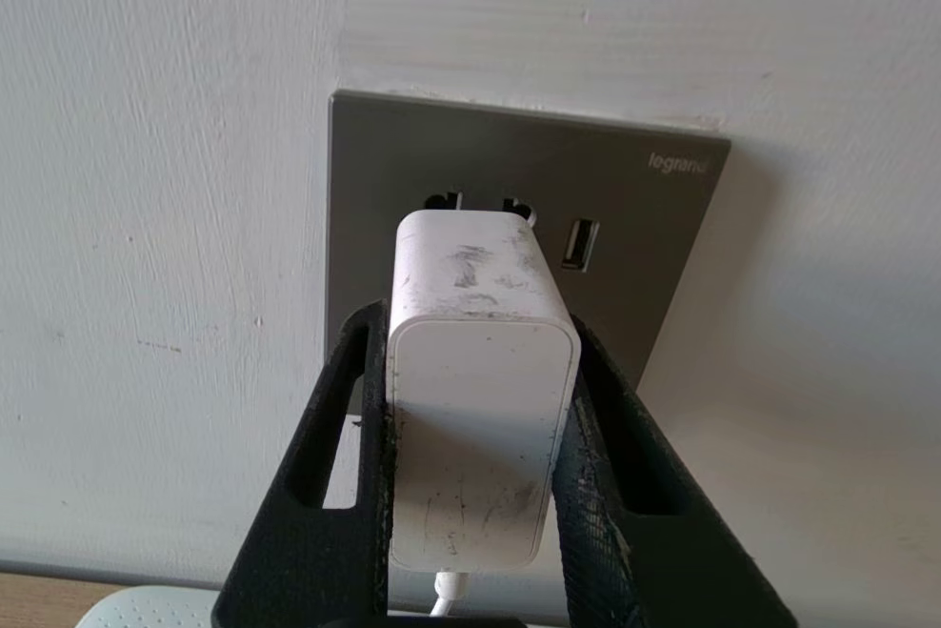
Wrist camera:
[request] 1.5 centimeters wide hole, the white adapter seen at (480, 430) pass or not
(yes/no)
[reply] No
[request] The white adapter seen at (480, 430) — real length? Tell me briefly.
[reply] I'd put the white adapter seen at (480, 430) at 6.9 centimeters.
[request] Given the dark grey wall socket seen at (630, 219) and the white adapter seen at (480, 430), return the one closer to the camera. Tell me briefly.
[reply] It looks like the white adapter is nearer.
